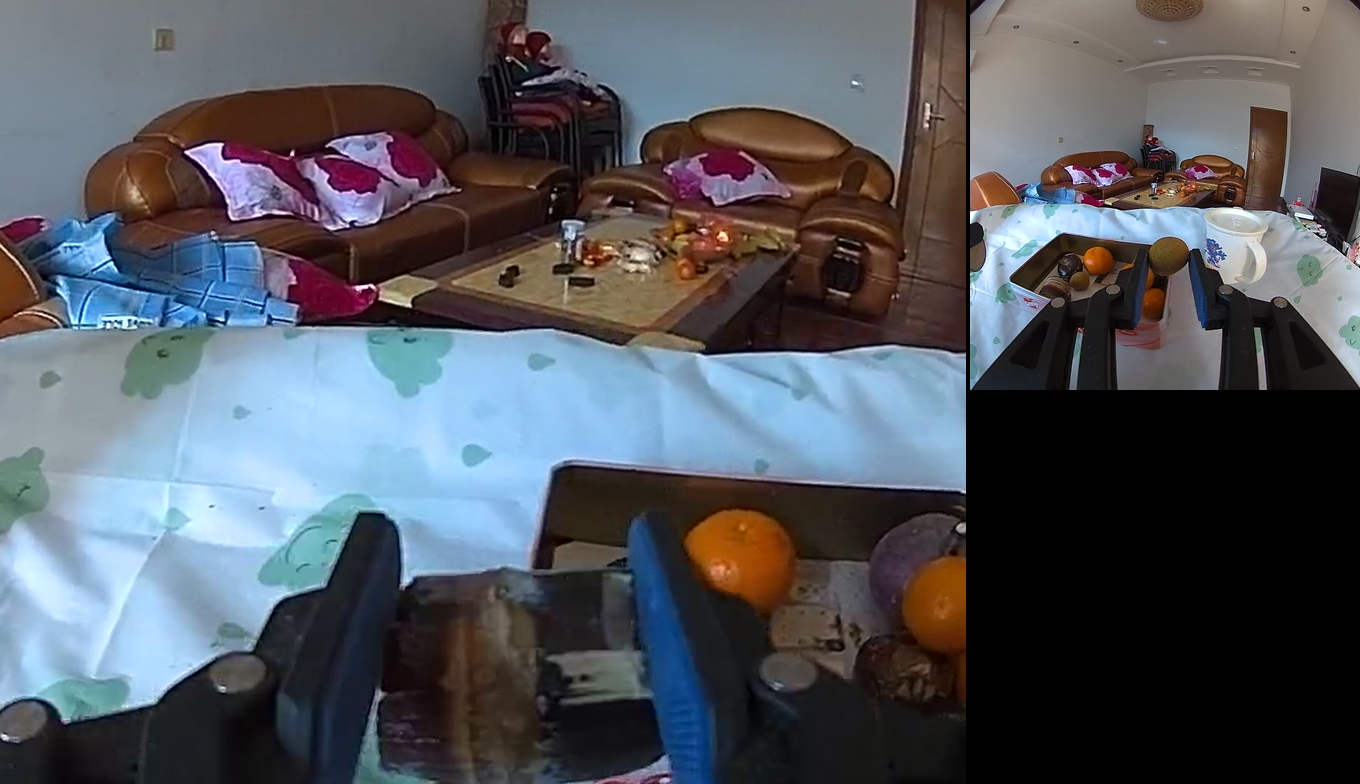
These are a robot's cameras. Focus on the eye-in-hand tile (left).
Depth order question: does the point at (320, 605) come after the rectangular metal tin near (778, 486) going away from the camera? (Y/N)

N

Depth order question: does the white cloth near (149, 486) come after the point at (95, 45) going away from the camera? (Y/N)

N

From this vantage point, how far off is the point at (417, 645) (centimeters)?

10.6 centimeters

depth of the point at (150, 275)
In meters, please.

1.358 meters

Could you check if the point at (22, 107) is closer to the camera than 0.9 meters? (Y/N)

N

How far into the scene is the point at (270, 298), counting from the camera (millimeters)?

1419 millimeters

